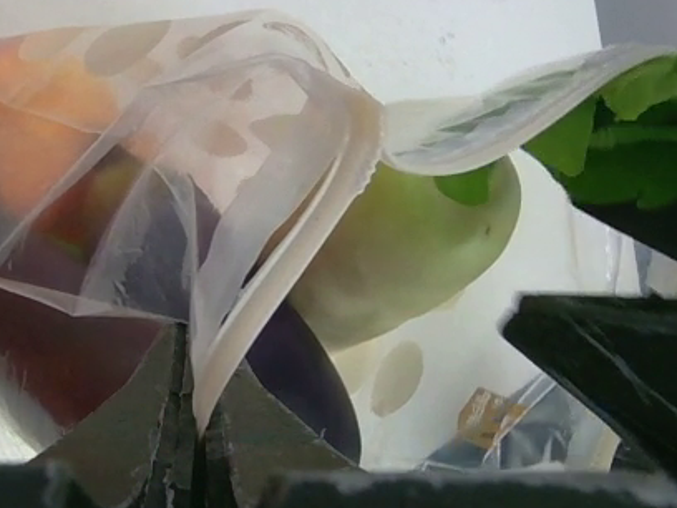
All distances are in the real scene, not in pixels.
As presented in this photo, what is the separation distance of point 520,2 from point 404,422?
0.30m

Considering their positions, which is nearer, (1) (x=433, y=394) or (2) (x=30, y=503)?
(2) (x=30, y=503)

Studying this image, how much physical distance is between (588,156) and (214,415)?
0.424 feet

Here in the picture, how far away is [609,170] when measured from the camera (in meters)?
0.19

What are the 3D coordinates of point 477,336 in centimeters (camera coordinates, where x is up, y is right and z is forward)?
(-5.7, 9.3, 52.4)

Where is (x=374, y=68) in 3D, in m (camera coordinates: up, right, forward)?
(0.111, 0.020, 0.442)

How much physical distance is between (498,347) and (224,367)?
0.45 m

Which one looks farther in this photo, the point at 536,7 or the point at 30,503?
the point at 536,7

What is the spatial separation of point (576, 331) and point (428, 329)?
34.7 cm

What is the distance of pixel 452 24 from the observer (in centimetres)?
48.6

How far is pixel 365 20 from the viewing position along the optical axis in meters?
0.44

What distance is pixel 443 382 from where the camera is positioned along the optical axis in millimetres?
504

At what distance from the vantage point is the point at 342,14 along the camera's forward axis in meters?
0.42

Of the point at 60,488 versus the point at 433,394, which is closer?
the point at 60,488

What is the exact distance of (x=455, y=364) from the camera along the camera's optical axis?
0.51m

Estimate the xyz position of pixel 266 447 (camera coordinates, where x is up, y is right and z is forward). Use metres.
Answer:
(-0.022, -0.008, 0.082)

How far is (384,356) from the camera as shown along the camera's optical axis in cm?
45.9

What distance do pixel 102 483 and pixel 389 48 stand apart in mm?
413

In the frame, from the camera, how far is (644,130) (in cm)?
17.9

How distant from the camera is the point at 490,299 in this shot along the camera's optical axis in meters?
0.53

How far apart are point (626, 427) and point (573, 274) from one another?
18.15 inches
